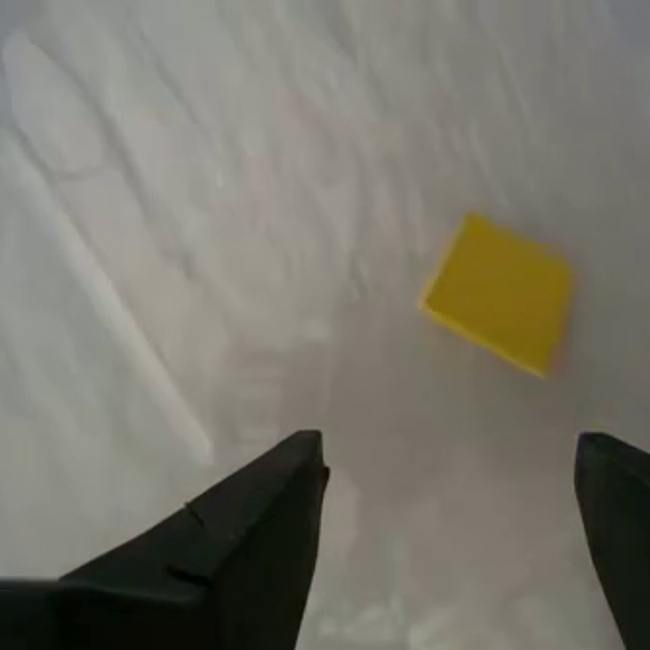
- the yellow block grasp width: 34 millimetres
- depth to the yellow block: 151 millimetres
